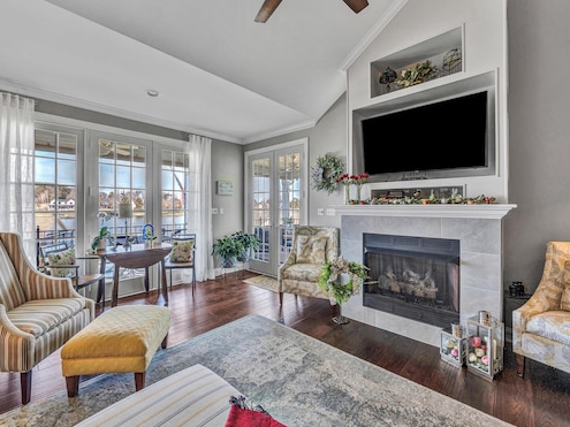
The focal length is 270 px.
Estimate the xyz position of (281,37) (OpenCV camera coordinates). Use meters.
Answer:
(-0.05, -1.59, 2.44)

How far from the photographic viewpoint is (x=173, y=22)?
1957 mm

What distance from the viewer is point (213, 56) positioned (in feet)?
7.75

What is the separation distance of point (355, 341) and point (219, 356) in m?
1.22

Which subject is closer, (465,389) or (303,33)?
(465,389)

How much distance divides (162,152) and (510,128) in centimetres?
416

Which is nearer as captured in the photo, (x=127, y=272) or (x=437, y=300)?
(x=437, y=300)

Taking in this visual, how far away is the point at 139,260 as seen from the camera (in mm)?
3053

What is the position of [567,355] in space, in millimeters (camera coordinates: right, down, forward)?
(1741, 881, 1895)

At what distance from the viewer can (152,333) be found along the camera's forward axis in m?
1.76

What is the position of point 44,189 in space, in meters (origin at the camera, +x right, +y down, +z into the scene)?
(-2.77, -0.28, 2.90)

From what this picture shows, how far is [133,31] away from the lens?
75.3 inches

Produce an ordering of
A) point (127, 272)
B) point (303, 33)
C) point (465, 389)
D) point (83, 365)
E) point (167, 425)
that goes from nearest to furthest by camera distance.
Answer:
point (167, 425)
point (83, 365)
point (465, 389)
point (303, 33)
point (127, 272)

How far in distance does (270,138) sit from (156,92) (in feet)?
7.02

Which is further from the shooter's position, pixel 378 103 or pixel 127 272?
pixel 127 272

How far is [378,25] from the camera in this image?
9.10 feet

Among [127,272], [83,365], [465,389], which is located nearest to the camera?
[83,365]

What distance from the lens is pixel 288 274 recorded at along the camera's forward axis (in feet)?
10.6

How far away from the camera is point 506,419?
1.70 metres

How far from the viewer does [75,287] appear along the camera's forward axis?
8.98 feet

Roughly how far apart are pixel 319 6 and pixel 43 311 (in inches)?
124

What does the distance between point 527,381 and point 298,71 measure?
3.21 metres

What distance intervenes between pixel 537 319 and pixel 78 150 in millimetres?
4658
